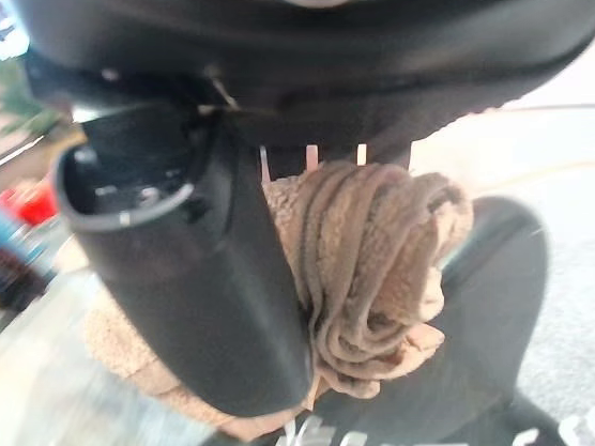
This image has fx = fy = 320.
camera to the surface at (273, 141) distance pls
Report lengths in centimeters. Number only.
7.5
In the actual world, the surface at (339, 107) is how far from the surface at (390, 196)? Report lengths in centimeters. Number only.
2.6
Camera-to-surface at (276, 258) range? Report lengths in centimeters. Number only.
7.5
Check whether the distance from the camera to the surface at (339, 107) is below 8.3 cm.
yep
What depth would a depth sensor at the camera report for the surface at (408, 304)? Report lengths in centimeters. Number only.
7.7
